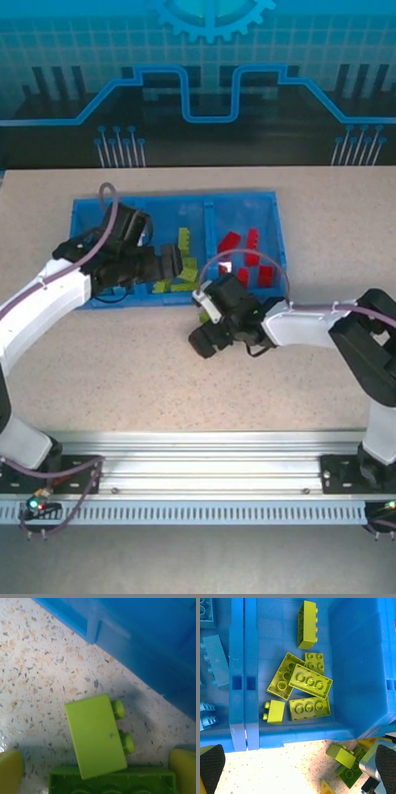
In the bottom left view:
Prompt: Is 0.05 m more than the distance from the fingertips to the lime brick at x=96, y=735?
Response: Yes

